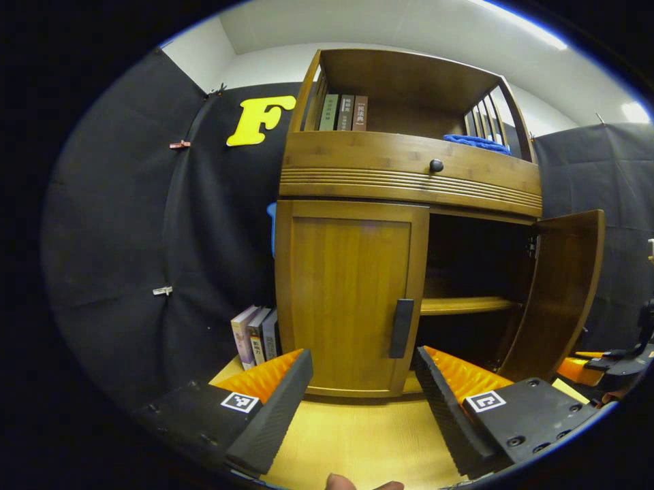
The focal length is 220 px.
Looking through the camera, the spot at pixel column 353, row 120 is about 58 cm away.
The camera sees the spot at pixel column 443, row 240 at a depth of 69 cm.
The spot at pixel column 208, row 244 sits 86 cm from the camera.
